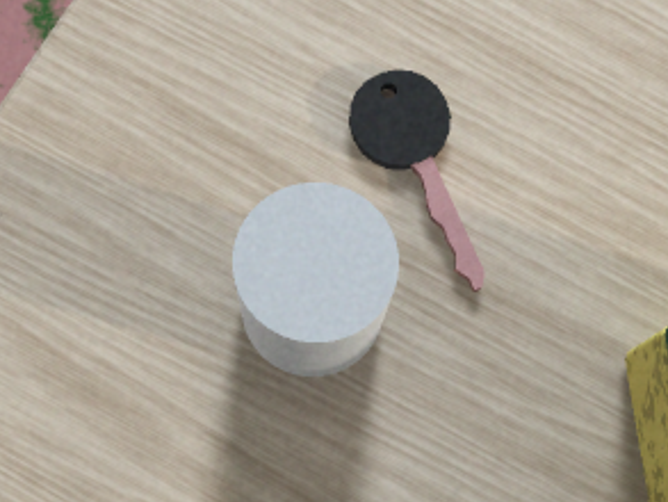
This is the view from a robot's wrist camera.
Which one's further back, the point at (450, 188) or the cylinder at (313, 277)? The point at (450, 188) is further away.
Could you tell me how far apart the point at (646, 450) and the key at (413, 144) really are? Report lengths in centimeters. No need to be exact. Somewhere around 9 centimeters.
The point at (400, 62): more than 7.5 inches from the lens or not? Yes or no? yes
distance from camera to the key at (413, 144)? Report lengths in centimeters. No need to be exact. Roughly 27 centimeters from the viewpoint.
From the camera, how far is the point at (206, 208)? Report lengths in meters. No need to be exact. Roughly 0.27 meters from the viewpoint.
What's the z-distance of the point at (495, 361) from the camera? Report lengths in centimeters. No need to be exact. It's 26 centimeters away.
